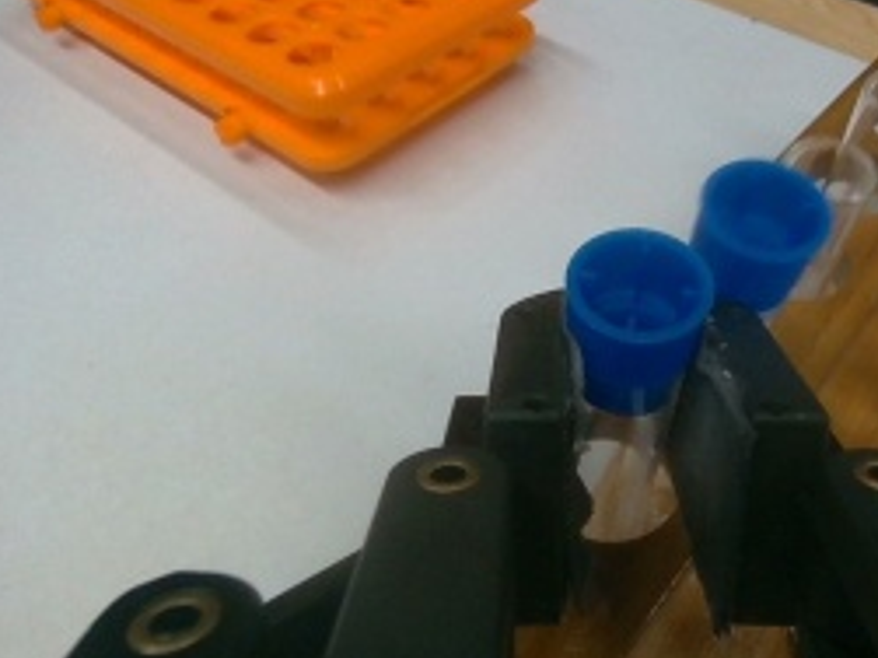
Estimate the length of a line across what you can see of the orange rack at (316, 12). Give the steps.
True size ≈ 19.6 cm
Opposite edges: (82, 35), (529, 35)
Apparent size = 529 − 82 = 447 px
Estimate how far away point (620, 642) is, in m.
0.089
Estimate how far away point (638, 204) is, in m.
0.284
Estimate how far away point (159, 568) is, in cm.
19.1
